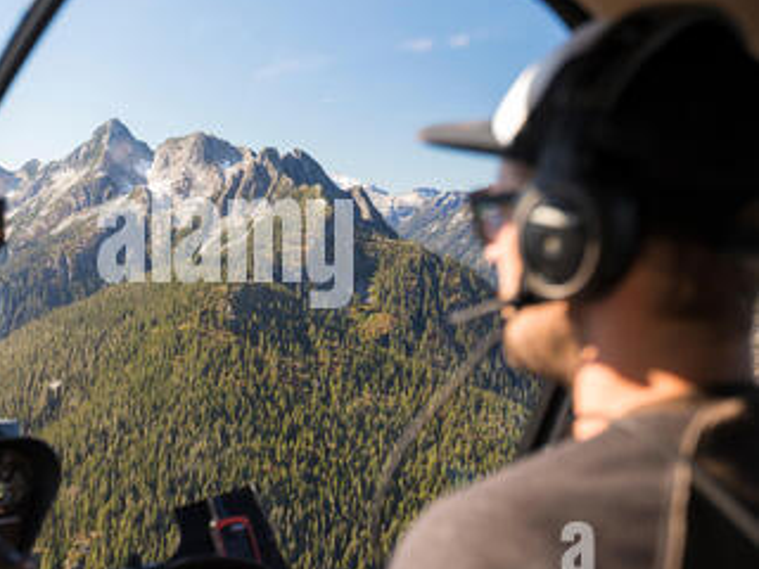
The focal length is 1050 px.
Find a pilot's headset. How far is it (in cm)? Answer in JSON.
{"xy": [603, 141], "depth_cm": 72.0}
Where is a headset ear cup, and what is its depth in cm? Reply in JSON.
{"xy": [558, 240], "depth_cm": 73.3}
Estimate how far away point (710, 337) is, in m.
0.72
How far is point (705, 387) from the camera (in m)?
0.71
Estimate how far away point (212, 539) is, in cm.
98.9
